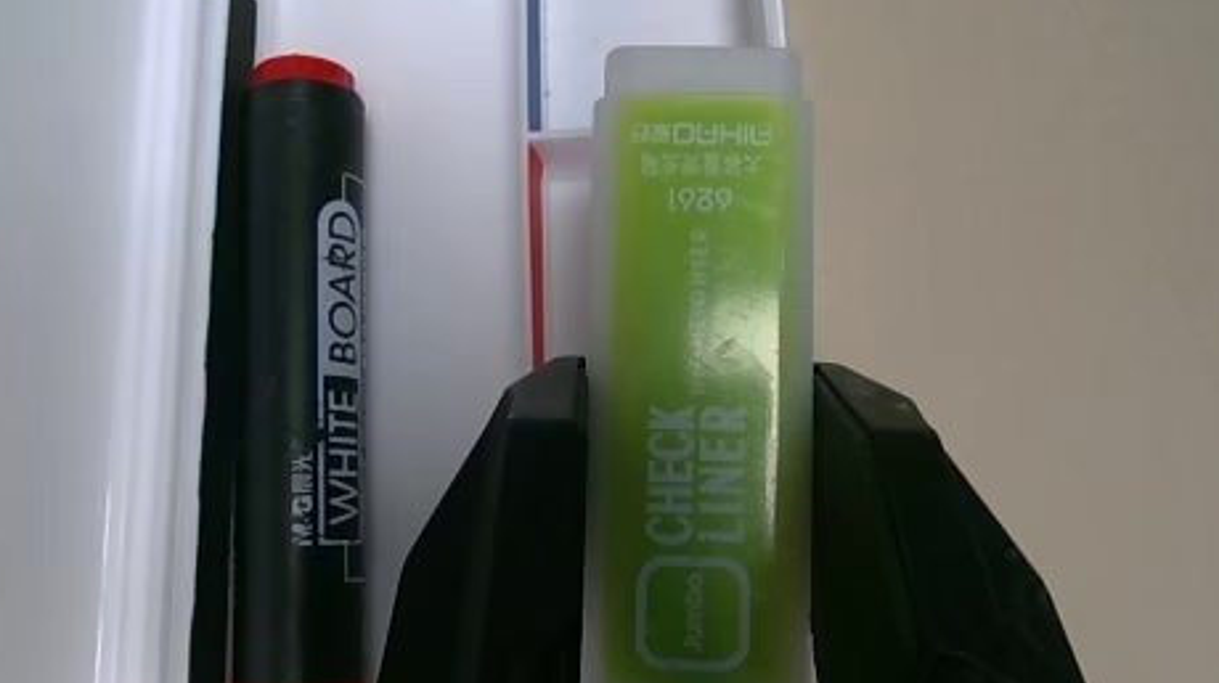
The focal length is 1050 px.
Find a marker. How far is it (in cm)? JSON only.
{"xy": [298, 607], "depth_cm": 14.1}
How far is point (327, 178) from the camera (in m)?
0.155
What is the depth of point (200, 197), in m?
0.158
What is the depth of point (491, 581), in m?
0.081
